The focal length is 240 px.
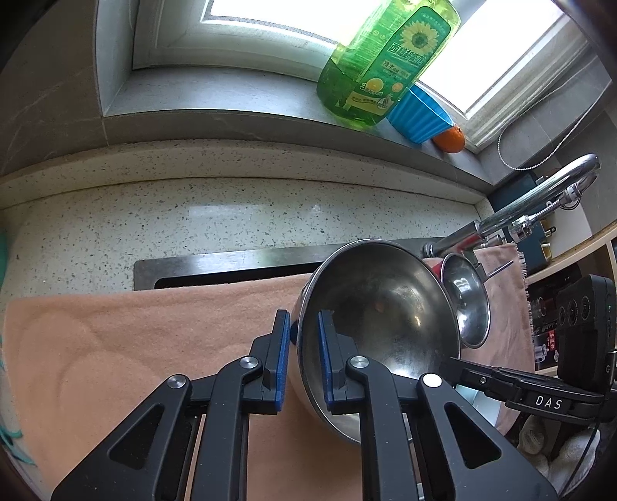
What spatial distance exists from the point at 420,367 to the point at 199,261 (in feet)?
0.72

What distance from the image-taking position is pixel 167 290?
15.8 cm

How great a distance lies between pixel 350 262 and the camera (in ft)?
0.55

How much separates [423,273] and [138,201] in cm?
28.6

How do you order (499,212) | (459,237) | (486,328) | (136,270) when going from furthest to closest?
(459,237)
(499,212)
(486,328)
(136,270)

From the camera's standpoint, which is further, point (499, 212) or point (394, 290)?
point (499, 212)

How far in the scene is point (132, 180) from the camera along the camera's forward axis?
0.668 feet

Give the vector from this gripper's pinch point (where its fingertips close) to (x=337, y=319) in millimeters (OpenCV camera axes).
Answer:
(24, 10, 32)

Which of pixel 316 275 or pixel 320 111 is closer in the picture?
pixel 316 275

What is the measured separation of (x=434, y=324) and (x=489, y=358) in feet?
0.83

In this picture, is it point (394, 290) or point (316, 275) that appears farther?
point (394, 290)

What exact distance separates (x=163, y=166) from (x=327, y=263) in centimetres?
20.1

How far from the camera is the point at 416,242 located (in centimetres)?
34.3

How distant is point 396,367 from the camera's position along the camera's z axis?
0.546 feet

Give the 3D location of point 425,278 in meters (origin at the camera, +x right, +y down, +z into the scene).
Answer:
(0.101, 0.018, 0.179)

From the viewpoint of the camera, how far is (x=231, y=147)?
21.8 centimetres

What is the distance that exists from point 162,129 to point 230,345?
20.8 cm

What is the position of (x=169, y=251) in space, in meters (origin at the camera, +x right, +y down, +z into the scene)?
(-0.130, -0.005, 0.201)

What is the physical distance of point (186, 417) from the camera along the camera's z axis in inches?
2.37

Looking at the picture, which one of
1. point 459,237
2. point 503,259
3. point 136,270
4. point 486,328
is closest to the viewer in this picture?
point 136,270

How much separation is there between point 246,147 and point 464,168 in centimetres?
44.6

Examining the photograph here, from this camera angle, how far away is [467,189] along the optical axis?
1.456ft

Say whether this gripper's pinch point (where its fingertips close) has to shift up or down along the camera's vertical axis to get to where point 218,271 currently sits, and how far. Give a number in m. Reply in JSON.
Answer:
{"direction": "up", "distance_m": 0.020}

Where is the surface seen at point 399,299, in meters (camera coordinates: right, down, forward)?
(0.080, 0.036, 0.185)

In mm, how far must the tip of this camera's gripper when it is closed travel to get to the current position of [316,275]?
25

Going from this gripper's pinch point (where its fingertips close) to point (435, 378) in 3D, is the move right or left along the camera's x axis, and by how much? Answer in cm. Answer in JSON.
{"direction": "right", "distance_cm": 4.7}

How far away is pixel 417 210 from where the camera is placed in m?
0.39
